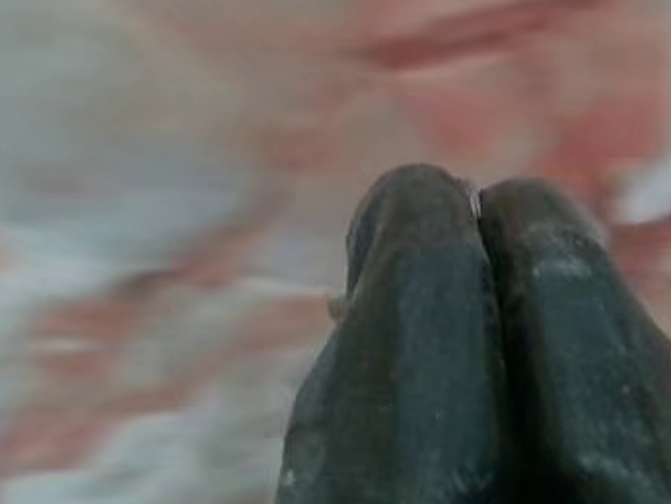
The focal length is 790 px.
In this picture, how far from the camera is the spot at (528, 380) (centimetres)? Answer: 6.1
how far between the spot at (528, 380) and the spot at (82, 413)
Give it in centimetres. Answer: 18.2
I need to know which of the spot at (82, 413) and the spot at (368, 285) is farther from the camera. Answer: spot at (82, 413)
